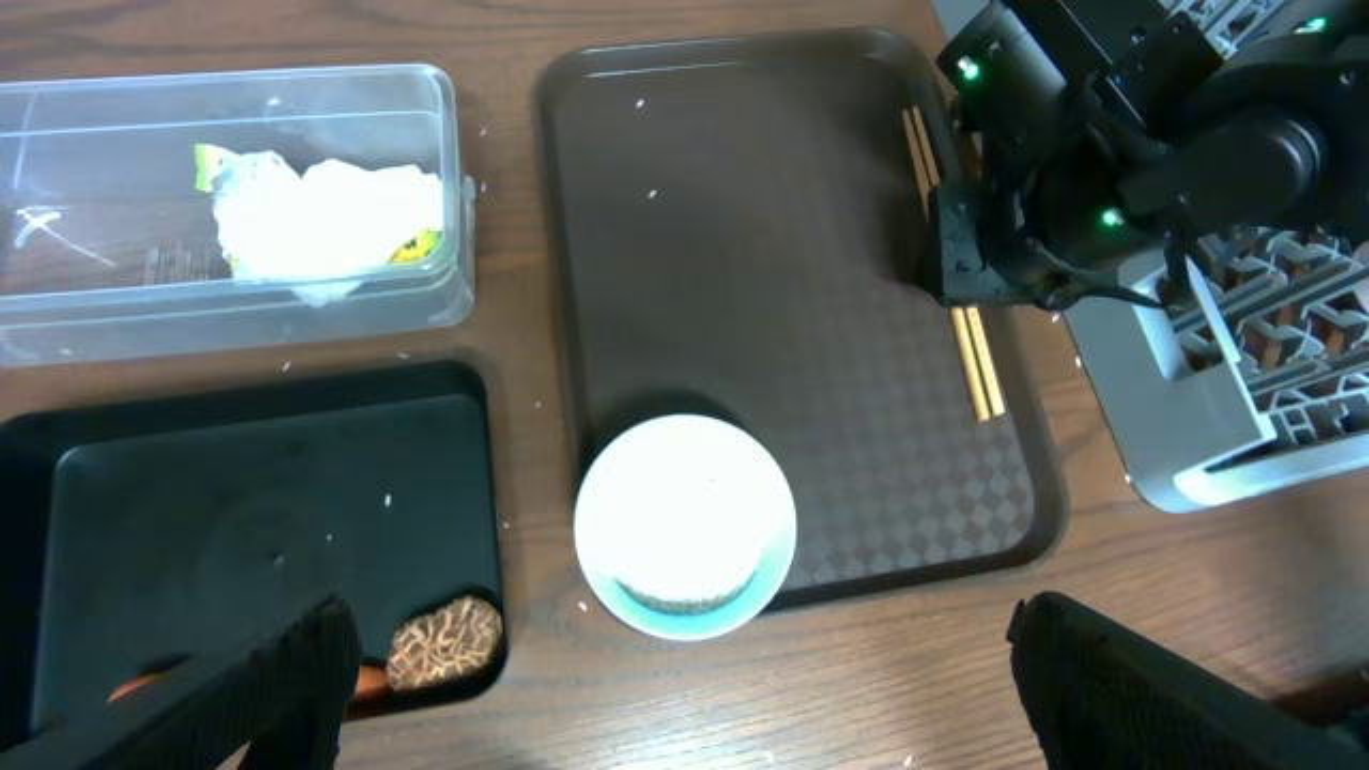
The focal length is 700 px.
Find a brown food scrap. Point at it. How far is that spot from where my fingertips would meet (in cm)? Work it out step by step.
Where the fingertips would meet: pixel (683, 632), depth ~ 9.5 cm
Brown food scrap: pixel (445, 640), depth ~ 37.4 cm
Forward = object depth - fingertip depth = 37.4 - 9.5 = 27.9 cm
Right of the fingertips ~ -13.1 cm
Down from the fingertips ~ 10.4 cm
Straight-line distance = sqrt(forward**2 + right**2 + down**2) = sqrt(27.9**2 + (-13.1)**2 + 10.4**2) = 32.5 cm
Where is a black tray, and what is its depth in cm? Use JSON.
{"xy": [236, 514], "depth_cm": 40.5}
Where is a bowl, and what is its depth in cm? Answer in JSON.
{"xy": [685, 520], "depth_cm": 41.2}
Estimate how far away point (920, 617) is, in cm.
41.7
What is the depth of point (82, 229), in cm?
45.2
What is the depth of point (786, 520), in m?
0.385
